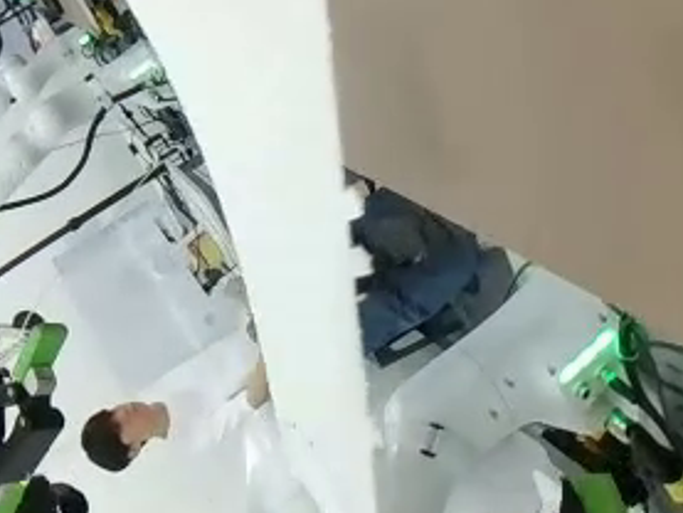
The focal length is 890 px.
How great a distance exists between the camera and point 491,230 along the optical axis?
0.679 meters

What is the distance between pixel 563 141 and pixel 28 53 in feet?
7.846

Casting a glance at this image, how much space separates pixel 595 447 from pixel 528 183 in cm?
55.8

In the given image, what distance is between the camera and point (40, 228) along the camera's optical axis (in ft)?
8.571

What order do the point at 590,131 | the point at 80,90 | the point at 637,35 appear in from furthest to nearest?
the point at 80,90, the point at 590,131, the point at 637,35

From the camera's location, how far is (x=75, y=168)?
243.5cm

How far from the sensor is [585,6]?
0.411 m

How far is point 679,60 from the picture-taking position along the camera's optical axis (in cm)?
37.1

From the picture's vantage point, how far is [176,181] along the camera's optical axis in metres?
2.628

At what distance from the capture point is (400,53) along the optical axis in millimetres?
634

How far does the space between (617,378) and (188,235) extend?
196.1 centimetres

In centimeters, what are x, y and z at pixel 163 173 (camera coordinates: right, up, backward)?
(-53.7, 25.0, -267.7)

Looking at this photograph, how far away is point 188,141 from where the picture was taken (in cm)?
261.3

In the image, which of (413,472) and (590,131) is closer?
(590,131)

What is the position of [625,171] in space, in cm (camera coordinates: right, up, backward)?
(15.3, 4.6, -46.8)

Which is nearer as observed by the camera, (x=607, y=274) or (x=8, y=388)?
(x=8, y=388)

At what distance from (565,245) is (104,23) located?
6.554ft

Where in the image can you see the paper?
(252, 124)
